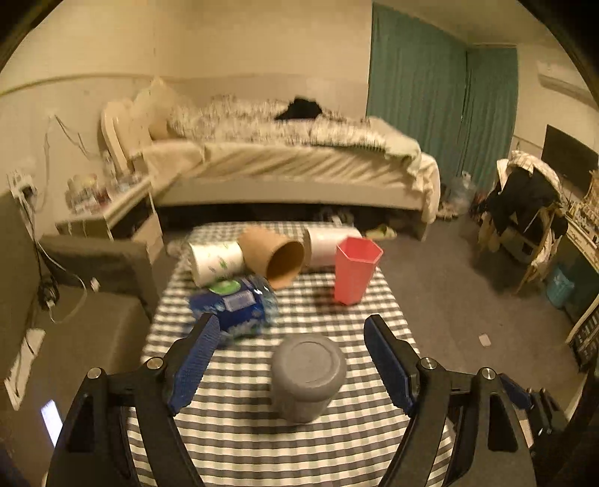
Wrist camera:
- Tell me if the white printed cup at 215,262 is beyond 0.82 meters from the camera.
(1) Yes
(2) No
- 2
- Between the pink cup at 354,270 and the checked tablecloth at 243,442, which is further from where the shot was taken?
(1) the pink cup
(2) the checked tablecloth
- 1
